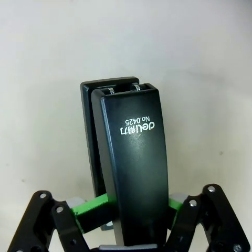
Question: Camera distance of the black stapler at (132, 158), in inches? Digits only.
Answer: 3.6

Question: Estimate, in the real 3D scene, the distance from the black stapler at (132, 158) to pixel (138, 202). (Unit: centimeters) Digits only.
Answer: 2.5

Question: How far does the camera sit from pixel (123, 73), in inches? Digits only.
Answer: 6.3

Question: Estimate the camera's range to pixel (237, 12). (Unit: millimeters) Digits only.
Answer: 139

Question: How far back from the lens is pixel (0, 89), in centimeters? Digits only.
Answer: 17.3

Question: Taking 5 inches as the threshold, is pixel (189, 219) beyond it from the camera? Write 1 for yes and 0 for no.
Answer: 0

